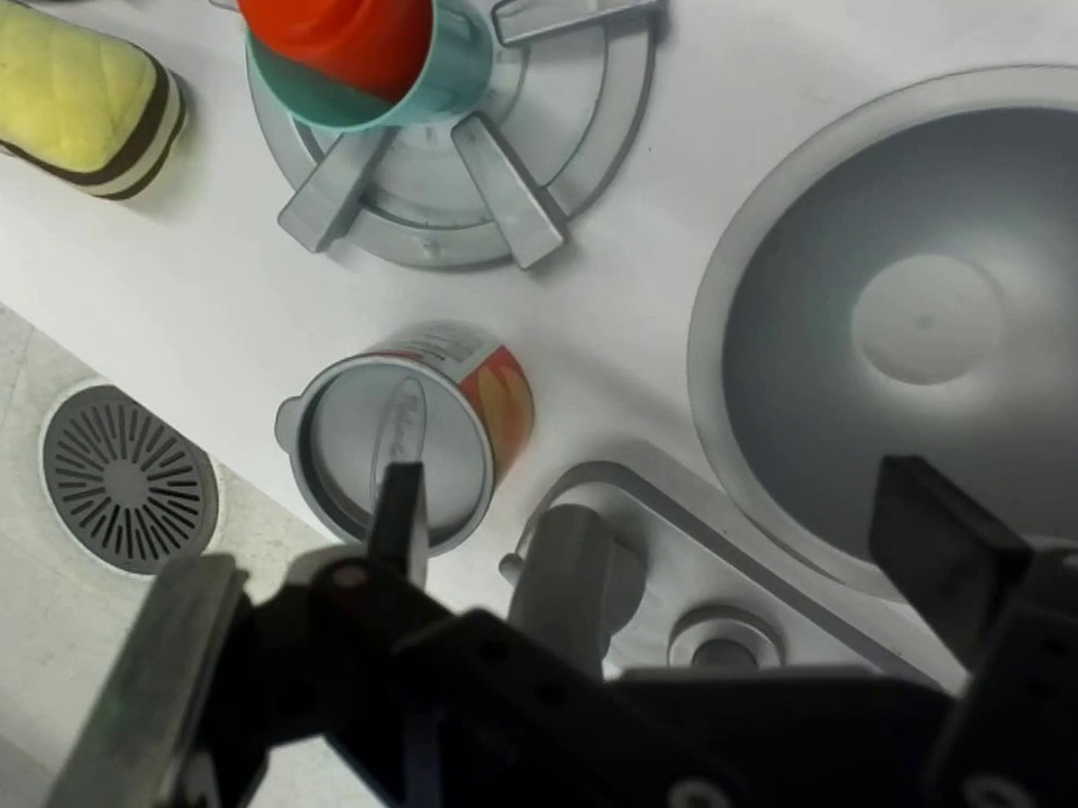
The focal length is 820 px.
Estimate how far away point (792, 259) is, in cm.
26.4
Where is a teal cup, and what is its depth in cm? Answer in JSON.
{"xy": [328, 104], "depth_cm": 21.9}
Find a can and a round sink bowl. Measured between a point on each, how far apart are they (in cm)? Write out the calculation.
Can: at (428, 402), depth ≈ 25.3 cm
Round sink bowl: at (961, 299), depth ≈ 27.3 cm
Difference in the image plane ≈ 17.8 cm
Depth difference = 27.3 − 25.3 = 2.0 cm
Total distance = √(difference in the image plane² + depth difference²) = √(17.8² + 2.0²) = 17.9 cm
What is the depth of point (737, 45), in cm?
25.4
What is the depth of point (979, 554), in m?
0.127
